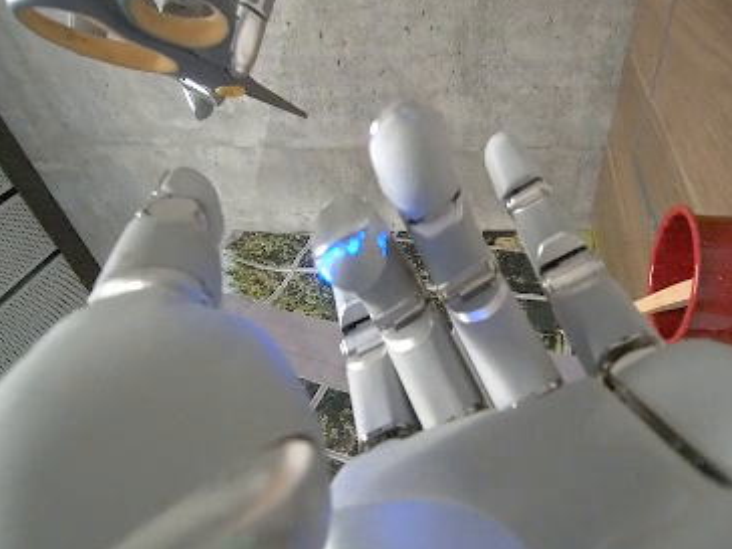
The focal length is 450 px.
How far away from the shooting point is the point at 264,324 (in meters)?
0.89

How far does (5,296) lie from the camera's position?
1.35m

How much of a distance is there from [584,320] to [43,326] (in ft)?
5.55

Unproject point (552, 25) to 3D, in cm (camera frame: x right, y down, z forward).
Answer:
(34.0, -41.4, 80.5)

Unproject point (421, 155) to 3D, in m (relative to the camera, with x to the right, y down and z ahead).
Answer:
(0.012, -0.022, 0.092)

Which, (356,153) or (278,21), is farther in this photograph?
(356,153)

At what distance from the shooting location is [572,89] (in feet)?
2.80

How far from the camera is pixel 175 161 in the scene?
4.049 ft

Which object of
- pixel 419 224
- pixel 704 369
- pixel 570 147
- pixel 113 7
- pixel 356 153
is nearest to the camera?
pixel 704 369

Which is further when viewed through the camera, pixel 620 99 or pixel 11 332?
pixel 11 332

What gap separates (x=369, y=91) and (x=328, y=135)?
143 millimetres

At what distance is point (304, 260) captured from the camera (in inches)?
42.26

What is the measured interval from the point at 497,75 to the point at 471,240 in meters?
0.88

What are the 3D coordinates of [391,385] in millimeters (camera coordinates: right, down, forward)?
(7, 28, 121)

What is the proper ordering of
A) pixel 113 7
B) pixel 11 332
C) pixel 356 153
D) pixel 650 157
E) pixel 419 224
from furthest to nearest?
pixel 11 332, pixel 356 153, pixel 650 157, pixel 113 7, pixel 419 224

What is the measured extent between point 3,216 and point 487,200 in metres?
1.32

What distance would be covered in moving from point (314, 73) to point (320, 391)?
2.025ft

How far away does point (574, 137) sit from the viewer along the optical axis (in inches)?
35.51

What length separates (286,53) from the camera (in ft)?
3.20

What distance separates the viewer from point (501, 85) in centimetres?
88.5

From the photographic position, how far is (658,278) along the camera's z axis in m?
0.33

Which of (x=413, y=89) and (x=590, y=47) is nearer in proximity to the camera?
(x=590, y=47)

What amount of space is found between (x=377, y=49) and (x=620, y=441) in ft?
3.16
